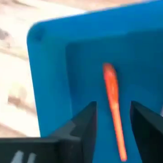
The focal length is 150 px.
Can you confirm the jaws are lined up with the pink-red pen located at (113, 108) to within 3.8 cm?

No

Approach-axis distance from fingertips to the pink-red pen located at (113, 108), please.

7.8 cm

